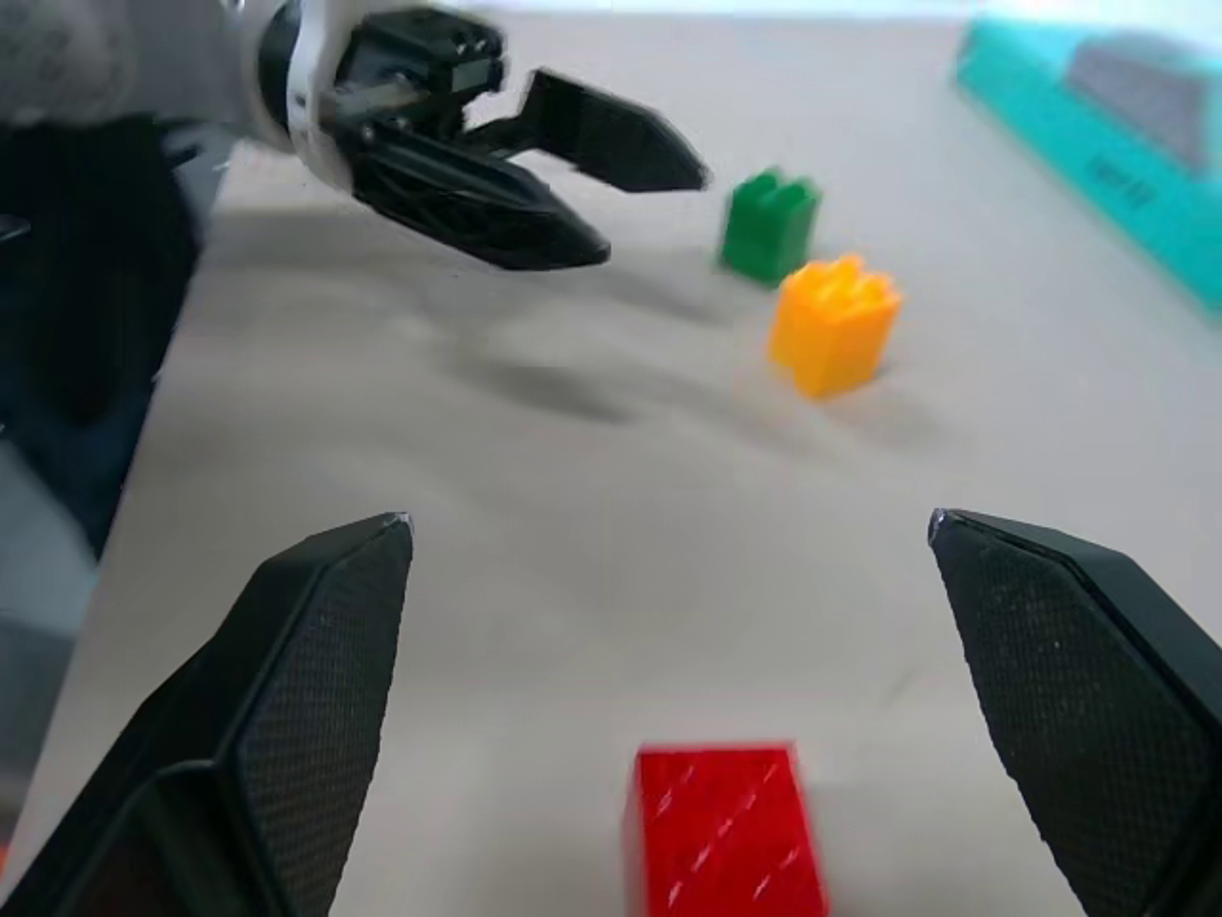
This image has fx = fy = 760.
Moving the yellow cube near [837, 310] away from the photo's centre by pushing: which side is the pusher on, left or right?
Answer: left
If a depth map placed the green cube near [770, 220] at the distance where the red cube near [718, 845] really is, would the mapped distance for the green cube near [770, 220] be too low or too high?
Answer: too low
